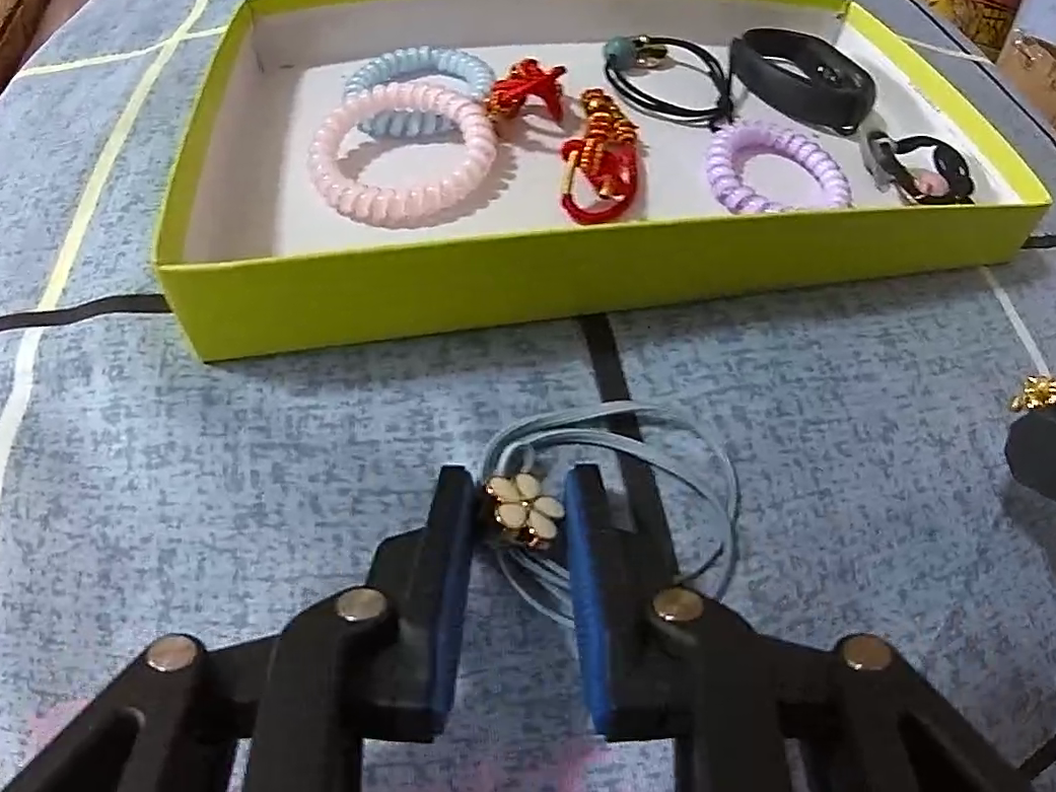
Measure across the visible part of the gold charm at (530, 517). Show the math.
Physical size: about 1.7 cm
Edge pixels: (493, 477), (552, 540)
Size in pixels = sqrt((552 - 493)^2 + (540 - 477)^2) = 86 px
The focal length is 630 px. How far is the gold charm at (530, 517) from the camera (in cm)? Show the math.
Depth = focal length * physical size / size in pixels = 630 * 1.7 / 86 = 12.5 cm
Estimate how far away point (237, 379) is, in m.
0.139
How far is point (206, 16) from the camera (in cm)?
25.8
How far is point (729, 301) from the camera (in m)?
0.160
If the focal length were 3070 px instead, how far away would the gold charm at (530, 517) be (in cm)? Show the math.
Depth = focal length * physical size / size in pixels = 3070 * 1.7 / 86 = 60.7 cm
